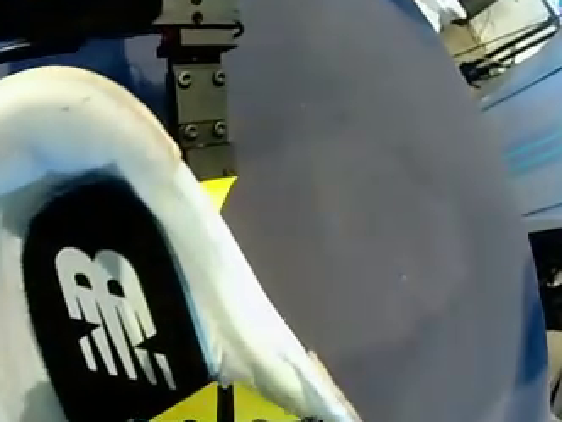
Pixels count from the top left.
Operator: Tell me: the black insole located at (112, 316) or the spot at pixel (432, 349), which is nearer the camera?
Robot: The black insole located at (112, 316).
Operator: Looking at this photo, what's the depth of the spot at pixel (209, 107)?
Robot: Approximately 12.9 centimetres.
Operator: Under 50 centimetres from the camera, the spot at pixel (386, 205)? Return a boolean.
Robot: True
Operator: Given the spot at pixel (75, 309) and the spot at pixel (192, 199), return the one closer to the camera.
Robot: The spot at pixel (192, 199).
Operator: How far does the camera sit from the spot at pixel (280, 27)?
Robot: Approximately 24.0 centimetres.
